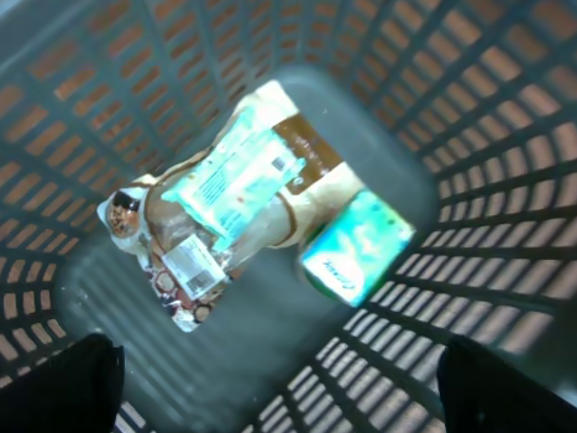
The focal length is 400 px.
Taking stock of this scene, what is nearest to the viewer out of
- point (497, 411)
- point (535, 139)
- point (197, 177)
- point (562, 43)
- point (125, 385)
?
point (497, 411)

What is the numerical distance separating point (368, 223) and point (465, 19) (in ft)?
0.491

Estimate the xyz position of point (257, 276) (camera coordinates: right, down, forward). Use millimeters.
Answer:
(-31, 59, 394)

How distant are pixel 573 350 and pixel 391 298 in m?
0.186

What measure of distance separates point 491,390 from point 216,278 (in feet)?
1.006

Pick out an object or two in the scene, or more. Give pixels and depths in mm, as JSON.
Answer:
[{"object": "packets", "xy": [241, 177], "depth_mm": 355}, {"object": "basket", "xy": [489, 139], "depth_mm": 320}, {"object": "white sticker", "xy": [195, 260], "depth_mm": 359}]

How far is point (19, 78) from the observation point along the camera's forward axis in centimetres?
19.0

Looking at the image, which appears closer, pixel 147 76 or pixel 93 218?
pixel 147 76

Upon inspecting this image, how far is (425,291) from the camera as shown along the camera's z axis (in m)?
0.316

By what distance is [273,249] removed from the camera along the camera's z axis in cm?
39.7

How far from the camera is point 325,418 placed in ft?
0.902

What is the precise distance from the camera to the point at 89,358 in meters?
0.079

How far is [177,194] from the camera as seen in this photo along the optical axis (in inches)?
13.00

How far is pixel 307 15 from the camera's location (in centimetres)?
34.8

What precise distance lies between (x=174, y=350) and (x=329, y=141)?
0.851 feet

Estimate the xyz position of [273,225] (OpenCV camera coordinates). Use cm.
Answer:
(-1.5, 0.9, 39.2)

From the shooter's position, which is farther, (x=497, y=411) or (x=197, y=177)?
(x=197, y=177)

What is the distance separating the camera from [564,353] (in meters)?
0.173
